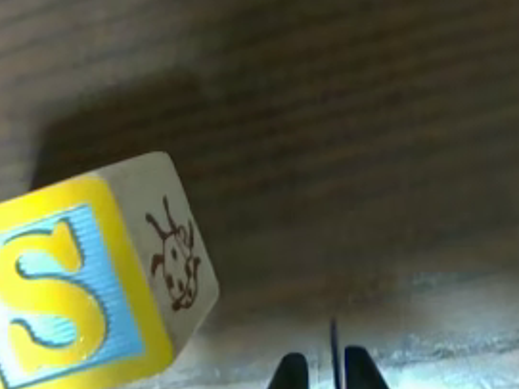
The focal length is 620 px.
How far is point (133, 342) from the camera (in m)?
0.09
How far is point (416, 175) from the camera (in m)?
0.11
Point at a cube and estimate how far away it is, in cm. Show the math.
Location: (73, 273)
Edge pixels: (42, 188), (112, 386)
Apparent span = √((112 − 42)² + (386 − 188)²) = 210 px
Physical span ≈ 3.0 cm
Depth = focal length × physical span / apparent span = 620 × 3.0 / 210 = 8.9 cm
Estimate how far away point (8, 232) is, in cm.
8.5
